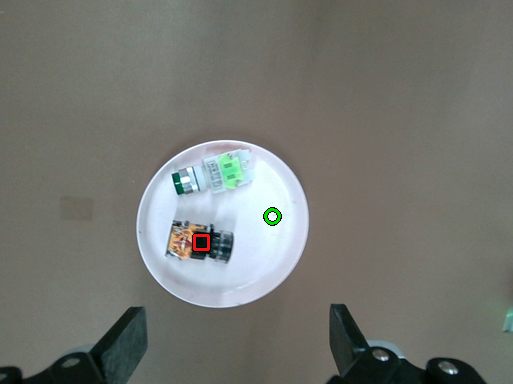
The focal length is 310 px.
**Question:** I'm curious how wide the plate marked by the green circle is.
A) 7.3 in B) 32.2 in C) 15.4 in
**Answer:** A)

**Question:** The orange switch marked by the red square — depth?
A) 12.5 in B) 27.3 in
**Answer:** A)

